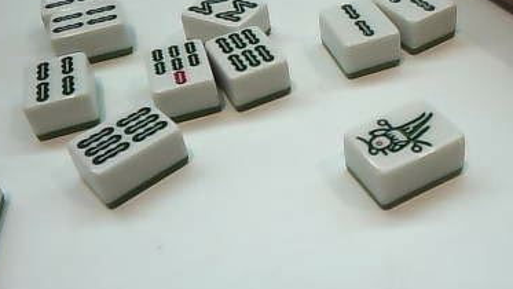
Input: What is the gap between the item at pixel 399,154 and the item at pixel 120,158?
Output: 8 cm
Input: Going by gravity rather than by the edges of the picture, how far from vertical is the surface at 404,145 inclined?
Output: 89 degrees
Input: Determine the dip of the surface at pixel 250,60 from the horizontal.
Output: 2 degrees
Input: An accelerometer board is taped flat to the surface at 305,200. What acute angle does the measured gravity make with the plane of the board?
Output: 90 degrees
